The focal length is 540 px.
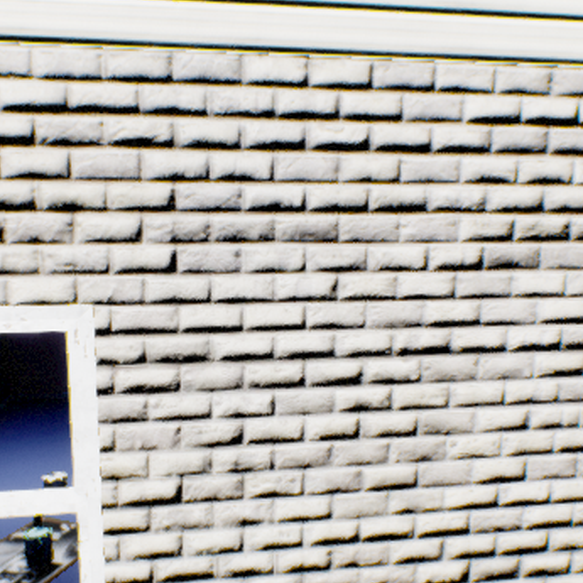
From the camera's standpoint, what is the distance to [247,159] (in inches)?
84.5

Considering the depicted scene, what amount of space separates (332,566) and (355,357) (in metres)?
0.93

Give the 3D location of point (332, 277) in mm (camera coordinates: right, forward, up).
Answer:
(149, 2245, 44)

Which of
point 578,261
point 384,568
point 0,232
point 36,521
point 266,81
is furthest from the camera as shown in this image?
point 36,521

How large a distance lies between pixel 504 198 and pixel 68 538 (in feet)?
16.5

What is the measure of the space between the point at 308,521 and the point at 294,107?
1.69 metres

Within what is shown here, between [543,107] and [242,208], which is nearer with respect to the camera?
[242,208]

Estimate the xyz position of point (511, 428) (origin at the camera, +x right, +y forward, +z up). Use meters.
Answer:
(0.95, 2.48, -0.62)

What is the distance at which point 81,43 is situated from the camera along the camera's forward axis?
6.49ft

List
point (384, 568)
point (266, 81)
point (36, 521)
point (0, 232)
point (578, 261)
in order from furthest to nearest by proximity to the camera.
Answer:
point (36, 521) > point (578, 261) > point (384, 568) > point (266, 81) > point (0, 232)

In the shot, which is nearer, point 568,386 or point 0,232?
point 0,232

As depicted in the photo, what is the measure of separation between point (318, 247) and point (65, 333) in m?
10.4

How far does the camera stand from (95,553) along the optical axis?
2011 mm

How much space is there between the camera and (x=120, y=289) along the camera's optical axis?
6.66ft

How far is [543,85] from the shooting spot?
8.04 feet

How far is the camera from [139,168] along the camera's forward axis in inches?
80.3

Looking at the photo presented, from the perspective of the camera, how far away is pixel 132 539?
206cm

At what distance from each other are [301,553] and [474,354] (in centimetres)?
113

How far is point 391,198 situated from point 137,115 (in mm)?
1043

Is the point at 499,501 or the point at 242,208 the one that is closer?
the point at 242,208

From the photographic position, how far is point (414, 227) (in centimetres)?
233

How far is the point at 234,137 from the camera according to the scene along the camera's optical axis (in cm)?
213

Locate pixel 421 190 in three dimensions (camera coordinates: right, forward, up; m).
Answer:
(0.51, 2.33, 0.40)
